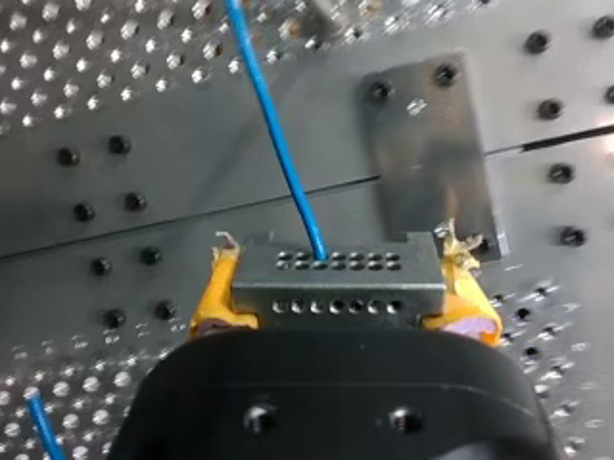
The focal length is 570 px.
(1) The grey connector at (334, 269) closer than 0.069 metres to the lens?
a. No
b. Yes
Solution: a.
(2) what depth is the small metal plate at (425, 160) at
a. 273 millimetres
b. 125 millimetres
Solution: a.
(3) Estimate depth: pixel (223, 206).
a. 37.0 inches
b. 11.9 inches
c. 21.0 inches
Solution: b.
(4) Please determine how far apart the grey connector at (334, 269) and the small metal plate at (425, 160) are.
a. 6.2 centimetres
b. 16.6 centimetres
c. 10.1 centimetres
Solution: b.
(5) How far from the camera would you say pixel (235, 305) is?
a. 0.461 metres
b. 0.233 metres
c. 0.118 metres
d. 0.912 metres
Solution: c.
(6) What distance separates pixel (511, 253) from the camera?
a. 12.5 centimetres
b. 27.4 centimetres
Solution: b.
